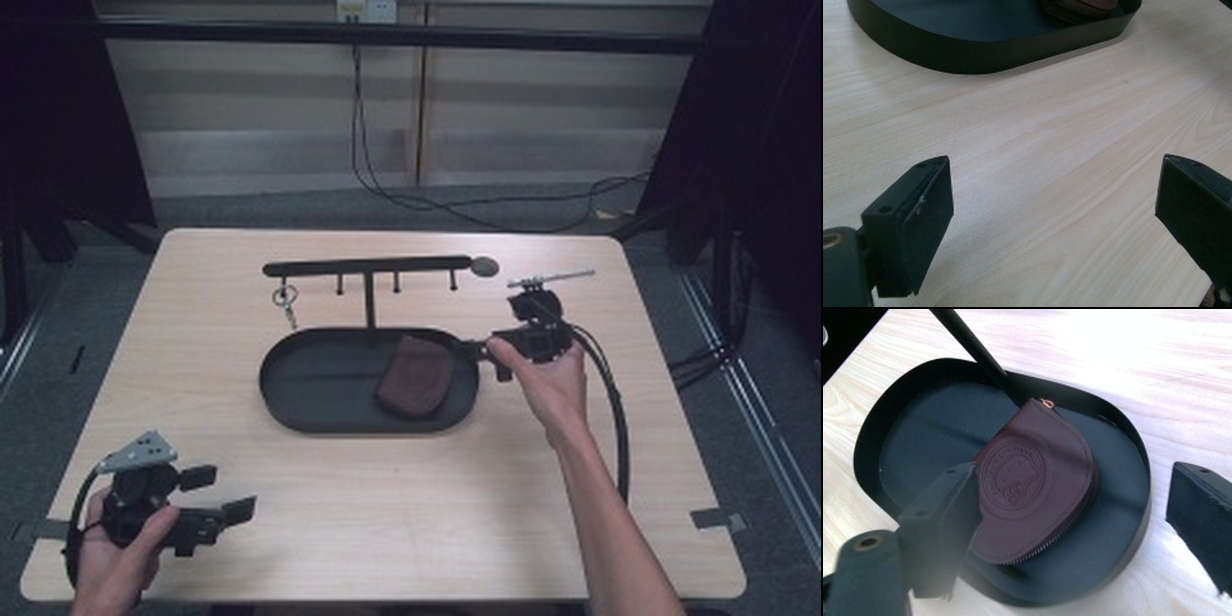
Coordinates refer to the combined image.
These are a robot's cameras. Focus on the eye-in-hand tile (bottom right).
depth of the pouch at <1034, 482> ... 18.1 centimeters.
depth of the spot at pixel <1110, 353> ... 24.2 centimeters.
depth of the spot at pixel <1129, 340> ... 23.9 centimeters.
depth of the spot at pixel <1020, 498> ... 18.3 centimeters.
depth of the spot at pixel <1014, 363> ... 29.0 centimeters.
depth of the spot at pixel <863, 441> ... 30.0 centimeters.
